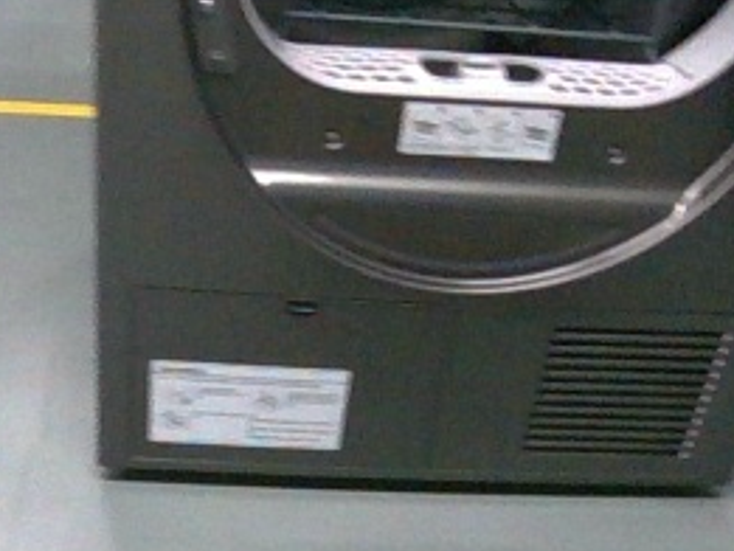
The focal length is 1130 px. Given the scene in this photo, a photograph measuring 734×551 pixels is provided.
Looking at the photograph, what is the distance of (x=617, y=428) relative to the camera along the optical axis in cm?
107.1

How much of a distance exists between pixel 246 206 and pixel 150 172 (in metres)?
0.082

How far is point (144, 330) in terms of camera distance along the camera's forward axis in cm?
96.5

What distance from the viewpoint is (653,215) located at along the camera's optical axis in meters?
0.996

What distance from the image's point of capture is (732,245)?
3.273ft

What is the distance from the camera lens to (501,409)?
41.11 inches

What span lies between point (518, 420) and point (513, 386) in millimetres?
38

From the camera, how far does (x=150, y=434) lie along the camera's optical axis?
39.86 inches

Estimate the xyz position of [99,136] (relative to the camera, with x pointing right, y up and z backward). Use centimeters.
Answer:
(-21.1, 10.9, -89.1)

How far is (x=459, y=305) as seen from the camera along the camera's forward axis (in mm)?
991

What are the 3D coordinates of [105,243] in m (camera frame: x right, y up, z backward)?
(-0.218, 0.027, -0.930)

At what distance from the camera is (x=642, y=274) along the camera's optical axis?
3.281ft

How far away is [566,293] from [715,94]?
0.640 ft

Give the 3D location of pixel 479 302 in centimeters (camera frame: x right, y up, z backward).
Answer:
(9.5, -2.5, -99.2)

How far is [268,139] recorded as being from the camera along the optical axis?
92.6cm
